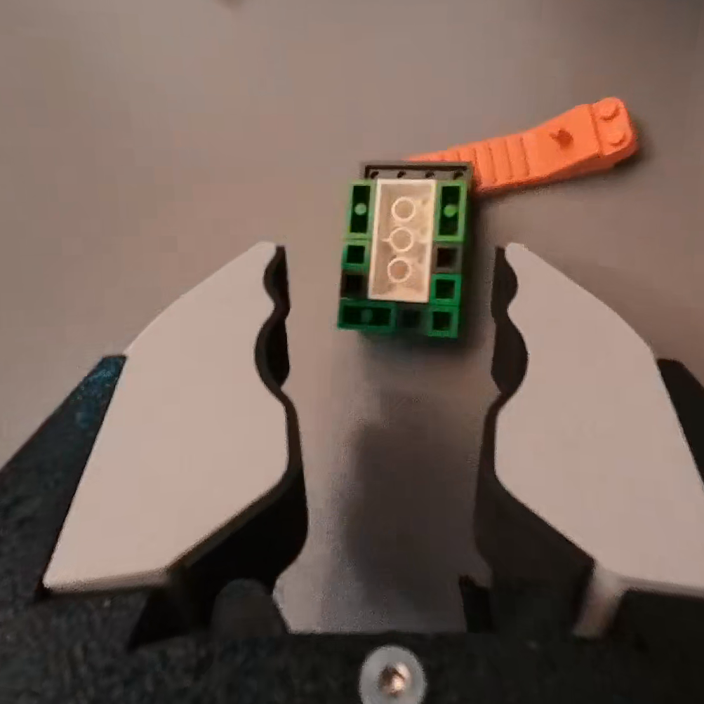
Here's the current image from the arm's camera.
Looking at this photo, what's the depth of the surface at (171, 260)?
roughly 19.1 cm

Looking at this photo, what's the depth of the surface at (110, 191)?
roughly 20.3 cm

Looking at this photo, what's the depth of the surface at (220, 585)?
roughly 7.1 cm

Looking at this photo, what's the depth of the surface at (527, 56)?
roughly 16.2 cm

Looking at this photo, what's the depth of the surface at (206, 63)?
roughly 20.0 cm

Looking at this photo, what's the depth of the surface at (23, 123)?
roughly 22.1 cm

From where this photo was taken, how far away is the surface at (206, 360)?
roughly 9.3 cm

